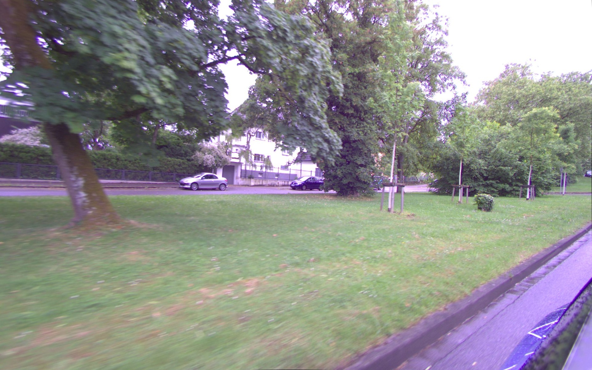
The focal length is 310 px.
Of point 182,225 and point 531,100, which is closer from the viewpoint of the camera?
point 182,225

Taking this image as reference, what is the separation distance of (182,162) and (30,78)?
24.2m

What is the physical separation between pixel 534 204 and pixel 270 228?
1629 centimetres

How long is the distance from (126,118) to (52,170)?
753 inches

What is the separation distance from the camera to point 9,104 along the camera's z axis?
4201 millimetres

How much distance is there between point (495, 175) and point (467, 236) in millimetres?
24463

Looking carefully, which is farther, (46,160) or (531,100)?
(531,100)

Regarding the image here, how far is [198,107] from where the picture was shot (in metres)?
6.69

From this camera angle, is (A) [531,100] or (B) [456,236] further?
(A) [531,100]

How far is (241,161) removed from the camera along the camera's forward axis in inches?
1548

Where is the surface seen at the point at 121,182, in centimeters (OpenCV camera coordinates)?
(-1351, 6, 2434)

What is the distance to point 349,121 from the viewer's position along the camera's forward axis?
1804 cm

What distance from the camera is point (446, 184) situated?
29683mm

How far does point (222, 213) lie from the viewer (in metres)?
9.68

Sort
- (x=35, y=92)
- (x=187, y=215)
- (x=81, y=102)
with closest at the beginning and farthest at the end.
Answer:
1. (x=35, y=92)
2. (x=81, y=102)
3. (x=187, y=215)

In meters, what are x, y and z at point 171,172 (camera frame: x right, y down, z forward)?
(-10.73, -0.77, 27.35)

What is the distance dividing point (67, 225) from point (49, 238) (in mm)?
690

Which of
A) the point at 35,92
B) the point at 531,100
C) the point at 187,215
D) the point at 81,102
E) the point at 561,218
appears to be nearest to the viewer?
the point at 35,92

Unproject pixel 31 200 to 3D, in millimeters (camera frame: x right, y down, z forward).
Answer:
(-8660, 613, 10171)

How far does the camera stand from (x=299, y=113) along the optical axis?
6.93 metres

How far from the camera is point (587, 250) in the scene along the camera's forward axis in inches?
273

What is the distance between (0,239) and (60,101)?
8.15 ft

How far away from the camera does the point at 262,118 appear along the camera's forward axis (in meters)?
20.1
